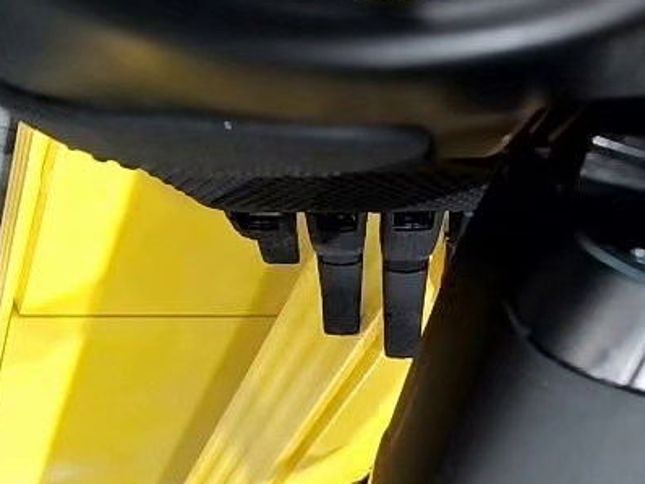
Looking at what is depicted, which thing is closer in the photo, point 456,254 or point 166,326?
point 456,254

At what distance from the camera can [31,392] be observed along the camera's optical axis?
0.659 meters

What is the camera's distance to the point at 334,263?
16.0 centimetres

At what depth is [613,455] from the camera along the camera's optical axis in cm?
4.6

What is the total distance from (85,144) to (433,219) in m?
0.081

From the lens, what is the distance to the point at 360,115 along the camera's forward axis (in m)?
0.050

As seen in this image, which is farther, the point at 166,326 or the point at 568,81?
the point at 166,326

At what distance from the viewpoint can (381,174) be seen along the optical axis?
0.071 meters

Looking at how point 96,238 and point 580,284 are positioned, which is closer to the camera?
point 580,284

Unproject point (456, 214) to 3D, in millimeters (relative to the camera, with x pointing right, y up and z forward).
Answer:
(35, 7, 128)

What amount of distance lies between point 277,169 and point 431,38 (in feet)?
0.085

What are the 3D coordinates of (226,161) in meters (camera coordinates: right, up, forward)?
(-0.011, 0.009, 0.060)

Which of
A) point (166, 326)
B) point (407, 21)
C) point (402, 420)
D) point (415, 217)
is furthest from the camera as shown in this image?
point (166, 326)

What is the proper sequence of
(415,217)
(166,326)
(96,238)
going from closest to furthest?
(415,217) → (96,238) → (166,326)

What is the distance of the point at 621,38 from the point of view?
0.039 m

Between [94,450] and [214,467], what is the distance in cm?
62.4

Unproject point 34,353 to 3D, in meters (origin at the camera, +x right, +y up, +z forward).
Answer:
(-0.345, -0.139, 0.629)

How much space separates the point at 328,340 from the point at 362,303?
0.027 m

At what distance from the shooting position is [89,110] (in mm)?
54

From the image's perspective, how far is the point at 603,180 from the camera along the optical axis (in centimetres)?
4.6

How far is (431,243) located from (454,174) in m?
0.066

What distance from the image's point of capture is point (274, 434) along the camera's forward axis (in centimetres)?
24.2

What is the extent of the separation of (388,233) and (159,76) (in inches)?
3.58
